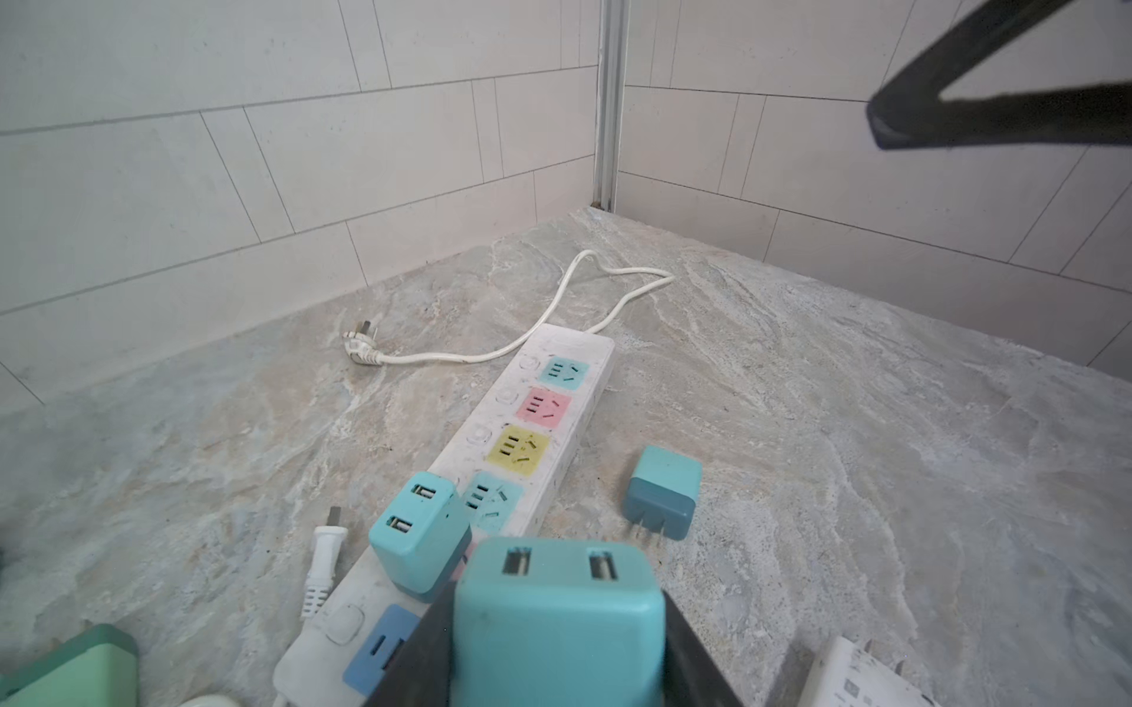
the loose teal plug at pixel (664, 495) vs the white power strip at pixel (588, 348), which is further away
I'd go with the white power strip.

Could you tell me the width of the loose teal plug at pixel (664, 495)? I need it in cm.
That'd be about 4.1 centimeters.

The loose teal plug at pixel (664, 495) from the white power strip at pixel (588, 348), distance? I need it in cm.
Around 14.5 centimeters.

